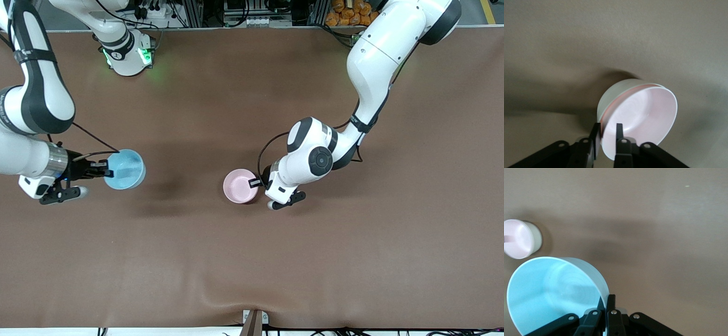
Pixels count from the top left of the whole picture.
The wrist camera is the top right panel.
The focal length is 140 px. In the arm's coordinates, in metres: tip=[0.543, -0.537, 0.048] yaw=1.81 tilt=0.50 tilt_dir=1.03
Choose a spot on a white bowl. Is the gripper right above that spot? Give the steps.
White bowl: pixel (614, 94)
Spot straight below the gripper: (598, 113)
Gap right in the picture: about 0.016 m
Gap up in the picture: about 0.044 m
Picture right, in the arm's axes = (cos(yaw), sin(yaw)) = (cos(1.81), sin(1.81)) = (-0.237, 0.972)
Picture up, in the arm's axes = (-sin(yaw), cos(yaw)) = (-0.972, -0.237)
Move = gap right * picture right + gap up * picture up = 0.016 * (-0.237, 0.972) + 0.044 * (-0.972, -0.237) = (-0.047, 0.005) m
New position = tip + move = (0.543, -0.537) + (-0.047, 0.005) = (0.496, -0.532) m
Distance to move = sqrt((-0.047)^2 + 0.005^2) = 0.047 m
Lined up (within 0.02 m)? 0.047 >= 0.02, so no
